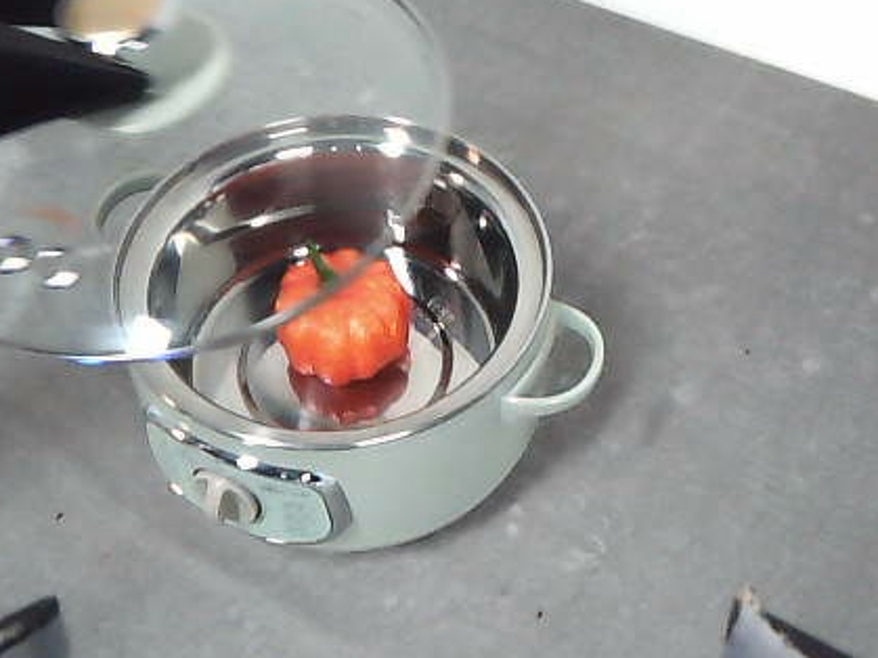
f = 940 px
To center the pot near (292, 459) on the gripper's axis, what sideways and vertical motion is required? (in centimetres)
5.1 centimetres to the left; 10.1 centimetres down.
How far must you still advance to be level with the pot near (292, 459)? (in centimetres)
About 30.7 centimetres.
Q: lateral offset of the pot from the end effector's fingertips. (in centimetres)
5.1 centimetres to the left.
